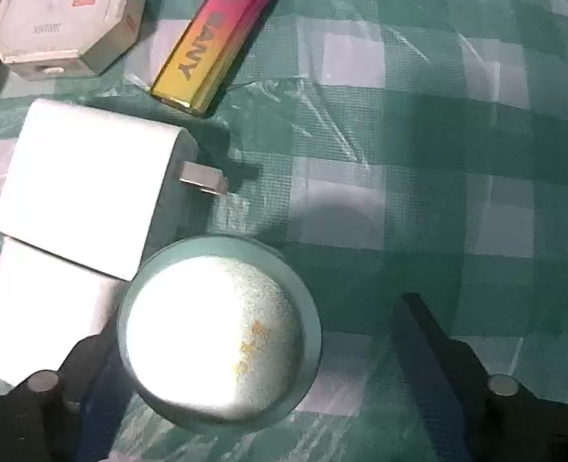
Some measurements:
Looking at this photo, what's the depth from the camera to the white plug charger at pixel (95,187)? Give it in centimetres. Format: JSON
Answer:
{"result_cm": 12}
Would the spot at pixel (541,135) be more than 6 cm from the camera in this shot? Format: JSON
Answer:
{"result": true}
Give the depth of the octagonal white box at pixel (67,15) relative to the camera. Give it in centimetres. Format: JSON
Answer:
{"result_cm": 13}
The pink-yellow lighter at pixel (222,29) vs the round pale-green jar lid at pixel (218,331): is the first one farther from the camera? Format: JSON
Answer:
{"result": true}
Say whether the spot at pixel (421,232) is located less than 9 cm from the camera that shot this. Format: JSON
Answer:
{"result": false}
